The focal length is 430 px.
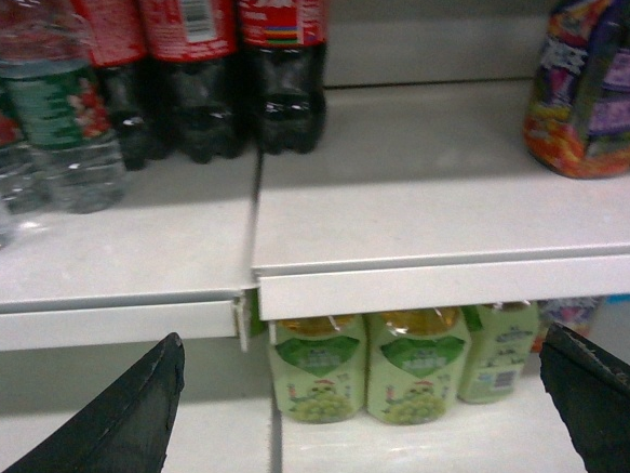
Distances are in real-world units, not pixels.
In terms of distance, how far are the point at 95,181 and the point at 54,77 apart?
0.084 m

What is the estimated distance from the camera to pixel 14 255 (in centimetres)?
33.0

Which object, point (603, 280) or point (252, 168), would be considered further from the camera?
point (252, 168)

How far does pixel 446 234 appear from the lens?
0.310m

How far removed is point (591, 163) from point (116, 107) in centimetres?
41.2

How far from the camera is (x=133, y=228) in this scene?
35.3 cm

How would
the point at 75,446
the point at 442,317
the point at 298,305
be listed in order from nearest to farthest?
the point at 75,446 → the point at 298,305 → the point at 442,317

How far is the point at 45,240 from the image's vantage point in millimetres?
344

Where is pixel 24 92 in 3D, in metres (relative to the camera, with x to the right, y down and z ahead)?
(-0.206, -0.102, 0.308)

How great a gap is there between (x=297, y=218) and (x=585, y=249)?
20.6 cm

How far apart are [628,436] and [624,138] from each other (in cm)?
35.0

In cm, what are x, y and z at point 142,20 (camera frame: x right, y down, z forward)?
(-14.7, -18.4, 36.9)

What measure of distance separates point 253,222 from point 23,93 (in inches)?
7.34

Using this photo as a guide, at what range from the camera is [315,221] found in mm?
331

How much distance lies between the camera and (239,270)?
0.310 m

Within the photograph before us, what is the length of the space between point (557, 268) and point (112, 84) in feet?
1.252

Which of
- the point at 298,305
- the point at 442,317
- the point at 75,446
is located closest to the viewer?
the point at 75,446

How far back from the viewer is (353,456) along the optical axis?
17.17 inches

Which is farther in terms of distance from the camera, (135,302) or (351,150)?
(351,150)

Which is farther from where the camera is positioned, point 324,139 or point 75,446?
point 324,139

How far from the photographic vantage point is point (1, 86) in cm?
32.3

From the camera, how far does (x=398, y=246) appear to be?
0.984 ft

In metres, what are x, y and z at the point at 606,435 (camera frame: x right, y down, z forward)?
(0.055, 0.037, 0.079)
